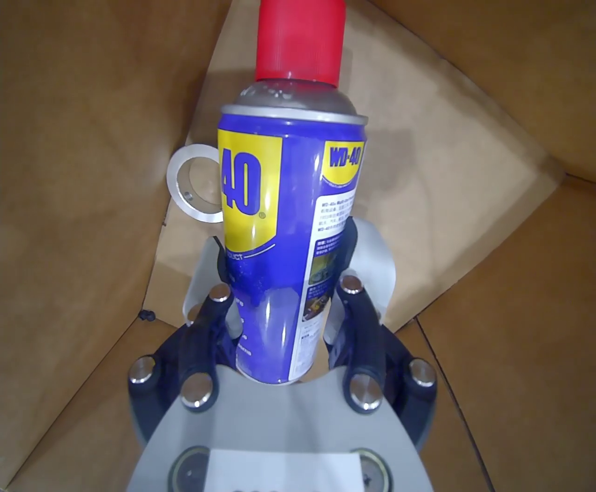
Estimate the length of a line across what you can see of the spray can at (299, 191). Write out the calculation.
True size ≈ 5.5 cm
Edges: (221, 191), (355, 191)
Size in the image = 355 − 221 = 134 px
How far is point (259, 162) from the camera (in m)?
0.076
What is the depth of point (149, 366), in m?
0.070
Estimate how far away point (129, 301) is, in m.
0.179
